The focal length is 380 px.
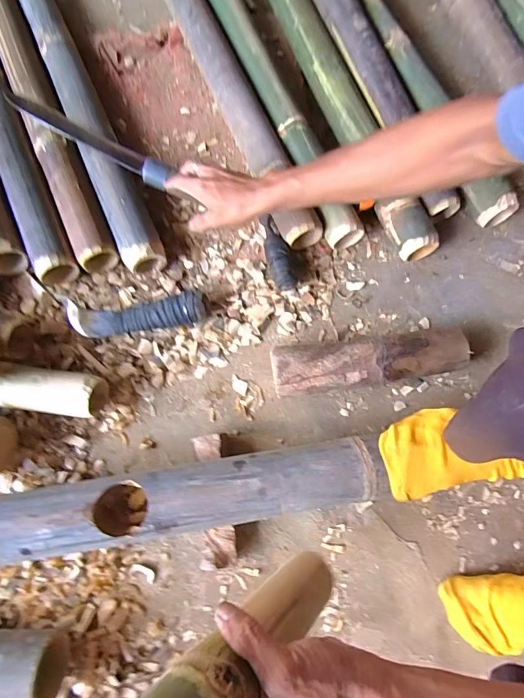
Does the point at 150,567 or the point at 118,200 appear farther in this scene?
the point at 118,200

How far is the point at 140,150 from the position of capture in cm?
65.3

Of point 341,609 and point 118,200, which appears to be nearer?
point 341,609

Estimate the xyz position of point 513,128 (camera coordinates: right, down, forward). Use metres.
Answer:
(0.173, -0.150, 0.269)

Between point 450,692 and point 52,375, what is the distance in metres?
0.498

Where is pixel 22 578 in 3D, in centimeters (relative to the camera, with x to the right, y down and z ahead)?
(-29.9, 28.8, 47.1)

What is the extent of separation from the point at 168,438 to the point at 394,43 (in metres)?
0.688

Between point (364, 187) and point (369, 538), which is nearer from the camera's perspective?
point (364, 187)

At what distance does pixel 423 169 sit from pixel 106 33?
2.203 ft

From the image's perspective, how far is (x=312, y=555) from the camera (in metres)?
0.399

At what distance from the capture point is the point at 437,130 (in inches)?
13.05

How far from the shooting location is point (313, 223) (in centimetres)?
54.1

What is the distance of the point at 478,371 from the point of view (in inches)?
21.61

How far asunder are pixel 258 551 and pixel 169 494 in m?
0.165

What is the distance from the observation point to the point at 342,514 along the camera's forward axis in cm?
50.9

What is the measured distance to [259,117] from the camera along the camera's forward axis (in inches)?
23.04

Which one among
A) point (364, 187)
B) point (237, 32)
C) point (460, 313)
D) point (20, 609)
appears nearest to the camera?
point (364, 187)

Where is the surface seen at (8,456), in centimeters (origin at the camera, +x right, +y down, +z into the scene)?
(-32.3, 13.8, 48.7)

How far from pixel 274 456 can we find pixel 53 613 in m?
0.340

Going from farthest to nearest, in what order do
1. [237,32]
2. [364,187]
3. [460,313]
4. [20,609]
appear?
[237,32] → [460,313] → [20,609] → [364,187]

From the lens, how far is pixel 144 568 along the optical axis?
490 mm

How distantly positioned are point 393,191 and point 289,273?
0.636 ft

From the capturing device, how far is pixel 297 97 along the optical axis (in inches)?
25.19
